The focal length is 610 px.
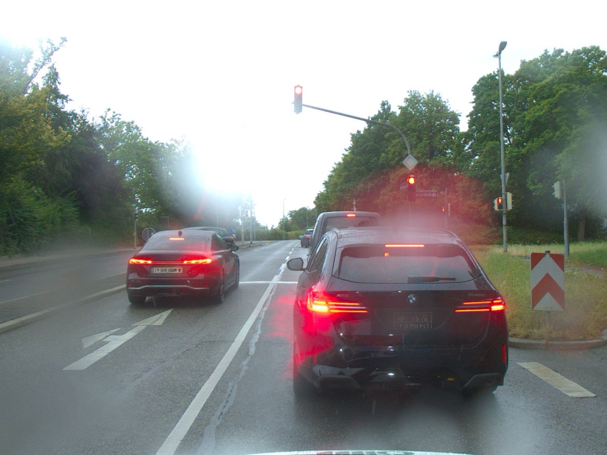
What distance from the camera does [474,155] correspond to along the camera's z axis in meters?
54.1

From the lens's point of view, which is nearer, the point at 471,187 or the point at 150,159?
the point at 471,187

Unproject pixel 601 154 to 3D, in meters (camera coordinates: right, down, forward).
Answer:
(9.45, -2.22, 19.01)

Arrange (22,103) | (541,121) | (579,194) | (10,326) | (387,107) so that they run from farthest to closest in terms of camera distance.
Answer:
(387,107) > (541,121) > (22,103) > (579,194) > (10,326)

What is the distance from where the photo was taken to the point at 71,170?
38.2 metres

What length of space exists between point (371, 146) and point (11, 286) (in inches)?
2062

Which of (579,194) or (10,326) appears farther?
(579,194)

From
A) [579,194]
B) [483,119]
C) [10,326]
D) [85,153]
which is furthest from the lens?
[483,119]

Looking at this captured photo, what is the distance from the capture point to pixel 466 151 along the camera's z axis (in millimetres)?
53428

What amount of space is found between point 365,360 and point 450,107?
194 feet

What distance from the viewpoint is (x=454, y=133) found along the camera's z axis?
60739 mm

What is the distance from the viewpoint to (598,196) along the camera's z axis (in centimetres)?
2079

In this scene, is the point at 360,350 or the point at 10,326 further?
the point at 10,326

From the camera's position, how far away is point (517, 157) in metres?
45.3

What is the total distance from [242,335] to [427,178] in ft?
168

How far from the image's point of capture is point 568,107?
45280mm

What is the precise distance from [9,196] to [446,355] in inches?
1240

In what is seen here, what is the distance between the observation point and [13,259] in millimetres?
30311

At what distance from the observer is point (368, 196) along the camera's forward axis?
71229 millimetres

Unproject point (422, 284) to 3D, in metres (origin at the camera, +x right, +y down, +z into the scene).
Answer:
(0.94, 0.43, 4.80)

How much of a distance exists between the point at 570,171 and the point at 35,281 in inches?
704

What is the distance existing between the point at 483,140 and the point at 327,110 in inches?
1381

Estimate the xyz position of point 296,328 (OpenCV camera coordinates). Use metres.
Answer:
(-0.05, 0.75, 4.78)
